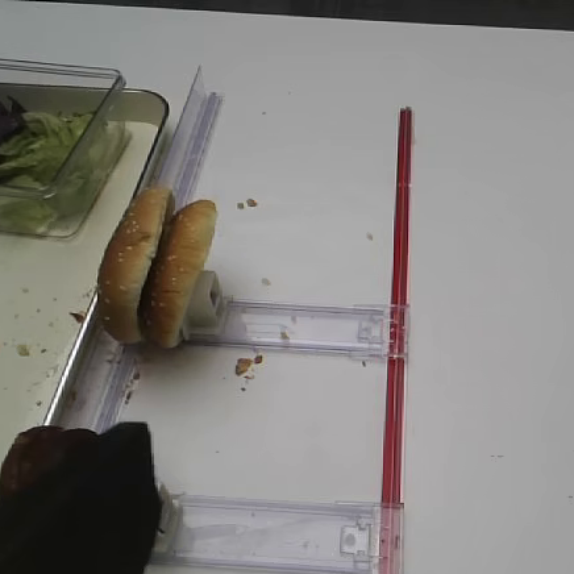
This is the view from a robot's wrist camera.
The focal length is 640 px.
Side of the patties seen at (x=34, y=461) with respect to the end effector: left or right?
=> left
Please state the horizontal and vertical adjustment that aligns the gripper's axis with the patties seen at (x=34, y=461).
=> 15.3 centimeters to the left, 10.3 centimeters down
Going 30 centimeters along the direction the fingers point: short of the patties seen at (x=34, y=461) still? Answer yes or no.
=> no
